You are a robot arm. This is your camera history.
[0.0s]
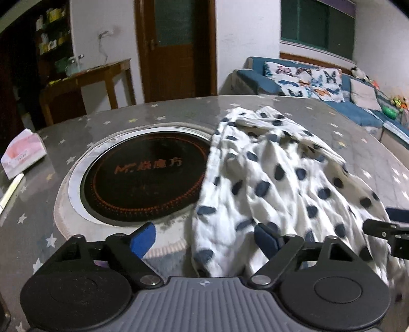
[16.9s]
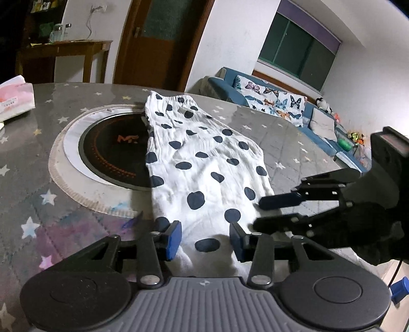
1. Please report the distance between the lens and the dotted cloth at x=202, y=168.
0.247 m.
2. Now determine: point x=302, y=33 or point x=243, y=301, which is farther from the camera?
Point x=302, y=33.
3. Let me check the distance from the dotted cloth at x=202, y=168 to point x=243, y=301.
0.203 m.
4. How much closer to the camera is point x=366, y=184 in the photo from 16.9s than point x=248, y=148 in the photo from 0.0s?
0.121 m.
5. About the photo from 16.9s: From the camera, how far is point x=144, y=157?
0.255 m.
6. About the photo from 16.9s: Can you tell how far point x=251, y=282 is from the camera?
0.061 m.
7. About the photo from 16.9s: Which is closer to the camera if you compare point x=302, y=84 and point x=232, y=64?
Point x=232, y=64.
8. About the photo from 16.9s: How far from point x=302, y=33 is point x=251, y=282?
3.723 m.
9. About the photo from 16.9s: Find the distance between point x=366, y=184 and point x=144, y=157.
0.273 m.
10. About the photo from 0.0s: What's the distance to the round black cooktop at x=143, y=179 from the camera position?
0.264 m.
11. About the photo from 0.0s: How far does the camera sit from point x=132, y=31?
1.409 m.
